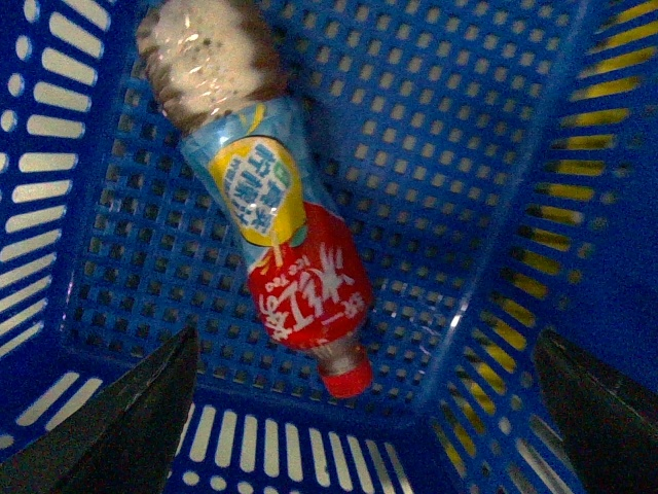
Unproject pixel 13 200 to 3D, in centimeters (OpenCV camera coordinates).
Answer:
(-14.0, -2.3, 18.0)

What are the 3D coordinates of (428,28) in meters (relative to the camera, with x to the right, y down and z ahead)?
(0.060, -0.135, 0.245)

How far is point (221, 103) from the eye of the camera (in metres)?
0.178

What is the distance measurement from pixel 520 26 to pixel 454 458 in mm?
279

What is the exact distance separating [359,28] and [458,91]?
72mm

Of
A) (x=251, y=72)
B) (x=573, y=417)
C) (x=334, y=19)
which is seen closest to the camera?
(x=573, y=417)

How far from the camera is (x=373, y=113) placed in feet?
0.827

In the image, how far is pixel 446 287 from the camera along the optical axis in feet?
0.929

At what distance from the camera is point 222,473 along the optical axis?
0.705 feet

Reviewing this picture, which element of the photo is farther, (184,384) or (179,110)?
(179,110)

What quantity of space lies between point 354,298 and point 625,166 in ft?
0.503

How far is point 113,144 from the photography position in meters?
0.229

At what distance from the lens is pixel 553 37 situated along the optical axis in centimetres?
25.6

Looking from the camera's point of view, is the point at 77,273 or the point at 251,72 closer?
the point at 251,72

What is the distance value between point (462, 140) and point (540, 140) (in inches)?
2.07

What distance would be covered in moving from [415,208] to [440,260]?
0.041 m

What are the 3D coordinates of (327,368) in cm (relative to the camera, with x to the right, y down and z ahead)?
(-0.1, 6.3, 22.2)

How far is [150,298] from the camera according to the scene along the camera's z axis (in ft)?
0.832

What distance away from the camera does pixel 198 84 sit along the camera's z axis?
0.176 meters

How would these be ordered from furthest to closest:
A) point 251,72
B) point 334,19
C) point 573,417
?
1. point 334,19
2. point 251,72
3. point 573,417

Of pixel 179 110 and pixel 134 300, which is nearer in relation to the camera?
pixel 179 110

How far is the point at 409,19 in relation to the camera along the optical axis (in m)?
0.242

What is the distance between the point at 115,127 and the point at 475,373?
0.265 metres
